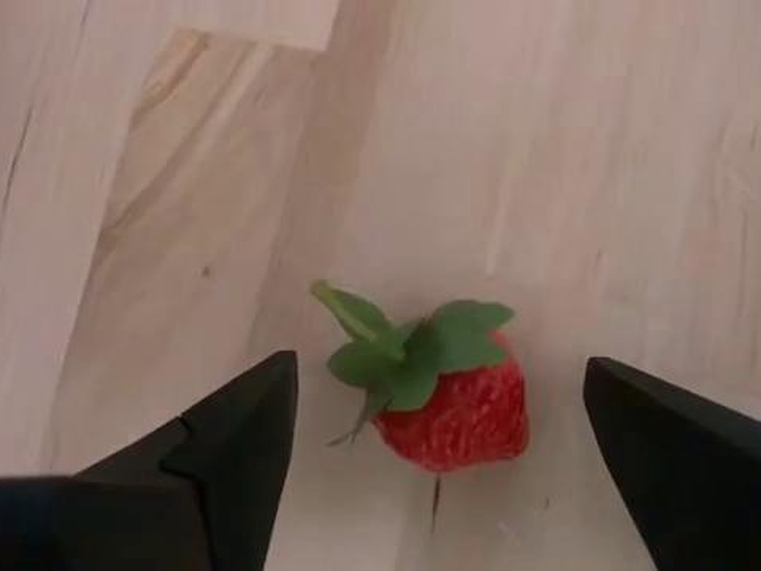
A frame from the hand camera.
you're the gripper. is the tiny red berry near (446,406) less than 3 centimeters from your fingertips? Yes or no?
Yes.
